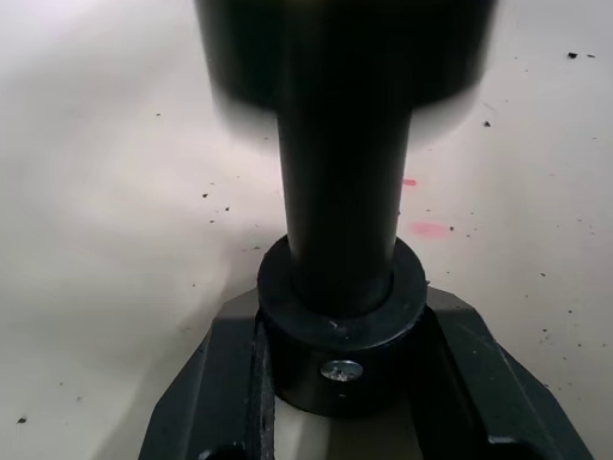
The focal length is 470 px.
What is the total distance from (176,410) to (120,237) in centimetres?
7.0

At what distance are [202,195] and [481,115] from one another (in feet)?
0.30

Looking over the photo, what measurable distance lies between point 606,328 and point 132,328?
0.10 m

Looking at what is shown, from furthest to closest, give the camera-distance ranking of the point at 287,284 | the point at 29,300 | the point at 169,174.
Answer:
the point at 169,174 > the point at 29,300 > the point at 287,284

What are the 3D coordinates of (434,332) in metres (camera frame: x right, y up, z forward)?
(0.020, -0.016, 0.075)

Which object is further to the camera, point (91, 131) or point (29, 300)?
point (91, 131)

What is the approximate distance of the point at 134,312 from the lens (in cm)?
10.6

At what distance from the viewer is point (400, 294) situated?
7.8cm

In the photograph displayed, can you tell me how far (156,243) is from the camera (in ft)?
0.39

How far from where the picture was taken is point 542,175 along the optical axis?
0.14 m

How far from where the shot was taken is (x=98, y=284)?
111 mm

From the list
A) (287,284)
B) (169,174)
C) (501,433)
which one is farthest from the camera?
(169,174)

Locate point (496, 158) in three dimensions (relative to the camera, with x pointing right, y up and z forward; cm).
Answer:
(5.5, 2.1, 14.1)

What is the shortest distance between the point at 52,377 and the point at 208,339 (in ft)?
0.15

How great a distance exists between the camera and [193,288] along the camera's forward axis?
0.362 ft

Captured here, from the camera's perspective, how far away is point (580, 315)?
105 millimetres

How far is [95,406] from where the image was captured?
91 mm

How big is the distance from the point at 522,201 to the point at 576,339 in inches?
1.63

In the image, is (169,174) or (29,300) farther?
(169,174)

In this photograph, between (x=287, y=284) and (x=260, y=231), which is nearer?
(x=287, y=284)

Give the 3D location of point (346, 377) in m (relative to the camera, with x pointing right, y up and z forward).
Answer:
(0.007, -0.024, 0.076)

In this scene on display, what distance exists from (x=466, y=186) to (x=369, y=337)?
0.247 ft

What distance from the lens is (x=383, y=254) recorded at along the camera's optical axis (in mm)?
71
